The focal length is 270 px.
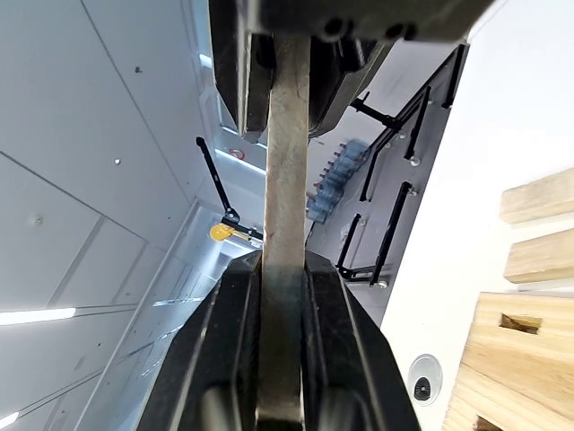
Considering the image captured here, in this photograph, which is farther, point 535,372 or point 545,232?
point 545,232

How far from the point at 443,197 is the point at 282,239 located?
46.6cm

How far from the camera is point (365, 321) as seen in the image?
60mm

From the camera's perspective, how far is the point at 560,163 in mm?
281

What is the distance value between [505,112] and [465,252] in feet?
0.727

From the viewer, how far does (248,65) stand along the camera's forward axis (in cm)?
7.7

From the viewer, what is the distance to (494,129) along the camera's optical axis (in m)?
0.405

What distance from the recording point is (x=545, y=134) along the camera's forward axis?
31.4 cm

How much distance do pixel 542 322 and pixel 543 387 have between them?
48 millimetres

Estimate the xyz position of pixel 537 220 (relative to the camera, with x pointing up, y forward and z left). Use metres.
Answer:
(0.015, 0.281, -0.259)

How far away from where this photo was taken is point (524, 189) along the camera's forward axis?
0.948 ft

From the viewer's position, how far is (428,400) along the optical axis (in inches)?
12.54

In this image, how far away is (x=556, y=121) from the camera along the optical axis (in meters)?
0.305

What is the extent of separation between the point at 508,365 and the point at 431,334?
0.138m

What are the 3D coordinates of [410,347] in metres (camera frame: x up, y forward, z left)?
(-0.158, 0.385, -0.174)

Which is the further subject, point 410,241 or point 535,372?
point 410,241

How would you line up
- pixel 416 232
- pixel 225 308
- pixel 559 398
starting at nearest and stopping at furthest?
pixel 225 308
pixel 559 398
pixel 416 232

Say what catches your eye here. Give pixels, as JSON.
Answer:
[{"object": "ceiling", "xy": [90, 134]}]
